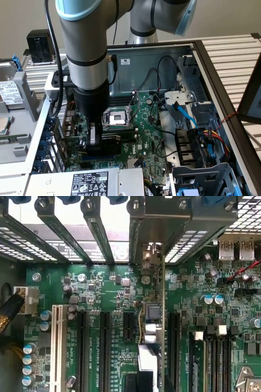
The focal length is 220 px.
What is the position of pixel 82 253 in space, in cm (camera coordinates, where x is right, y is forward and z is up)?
(-3.7, 17.1, 3.1)

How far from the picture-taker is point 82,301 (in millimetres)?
204

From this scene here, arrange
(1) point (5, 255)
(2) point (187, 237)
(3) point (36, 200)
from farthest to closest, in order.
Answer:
(1) point (5, 255)
(2) point (187, 237)
(3) point (36, 200)

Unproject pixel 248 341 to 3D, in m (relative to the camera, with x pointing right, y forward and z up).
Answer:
(0.108, 0.203, -0.044)

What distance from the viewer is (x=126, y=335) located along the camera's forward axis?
198 mm

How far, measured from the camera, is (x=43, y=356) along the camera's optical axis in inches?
7.89

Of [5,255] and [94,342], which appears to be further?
[94,342]

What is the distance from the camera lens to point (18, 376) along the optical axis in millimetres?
202

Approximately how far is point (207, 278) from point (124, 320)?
86 millimetres

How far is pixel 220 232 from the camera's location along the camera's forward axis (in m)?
0.116

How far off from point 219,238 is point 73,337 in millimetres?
153

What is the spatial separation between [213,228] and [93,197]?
0.192ft

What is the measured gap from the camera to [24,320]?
0.203 meters

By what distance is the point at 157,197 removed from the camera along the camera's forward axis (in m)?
0.097

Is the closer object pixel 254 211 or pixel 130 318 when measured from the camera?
pixel 254 211

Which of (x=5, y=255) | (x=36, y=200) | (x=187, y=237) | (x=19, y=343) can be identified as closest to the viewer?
(x=36, y=200)

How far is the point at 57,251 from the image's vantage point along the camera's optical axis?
6.61 inches

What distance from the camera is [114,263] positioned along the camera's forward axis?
0.676 ft

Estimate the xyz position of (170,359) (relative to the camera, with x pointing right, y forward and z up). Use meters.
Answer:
(0.036, 0.200, -0.059)

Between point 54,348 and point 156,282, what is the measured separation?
4.21 inches

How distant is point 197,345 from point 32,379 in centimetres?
15.1

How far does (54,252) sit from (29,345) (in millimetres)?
88

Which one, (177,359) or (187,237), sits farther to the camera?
(177,359)
